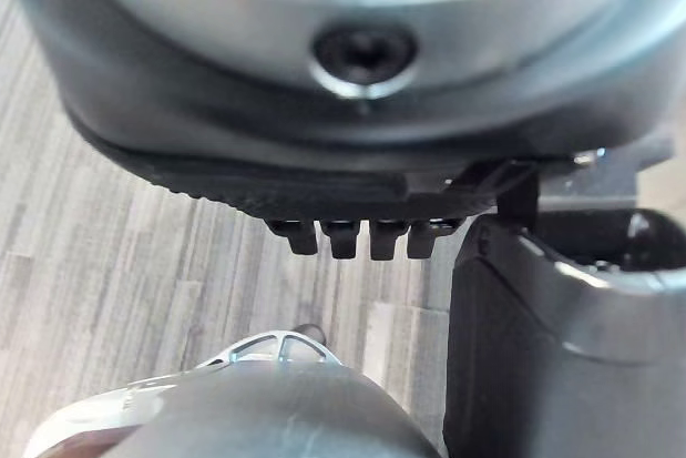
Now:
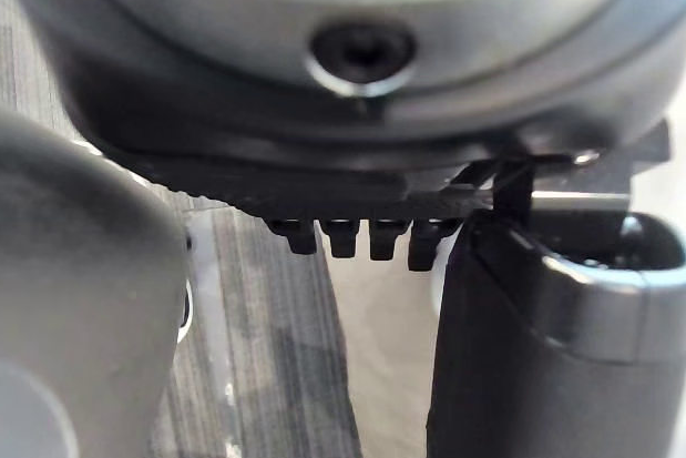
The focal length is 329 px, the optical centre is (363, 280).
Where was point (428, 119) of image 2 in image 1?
moved
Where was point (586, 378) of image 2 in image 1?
moved
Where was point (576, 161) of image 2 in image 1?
moved
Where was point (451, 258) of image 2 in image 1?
on the gripper
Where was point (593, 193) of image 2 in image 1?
moved
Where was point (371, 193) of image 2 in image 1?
on the gripper
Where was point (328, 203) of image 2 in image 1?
on the gripper
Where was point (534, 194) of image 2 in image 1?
moved
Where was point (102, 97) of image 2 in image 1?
on the gripper
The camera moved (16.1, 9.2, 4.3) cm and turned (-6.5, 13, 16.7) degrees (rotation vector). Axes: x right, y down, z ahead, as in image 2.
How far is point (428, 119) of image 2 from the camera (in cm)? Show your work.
In image 1: it moved, so can't triangulate
Depth: about 4.6 cm
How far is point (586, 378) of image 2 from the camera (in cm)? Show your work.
In image 1: it moved, so can't triangulate
Depth: about 4.5 cm
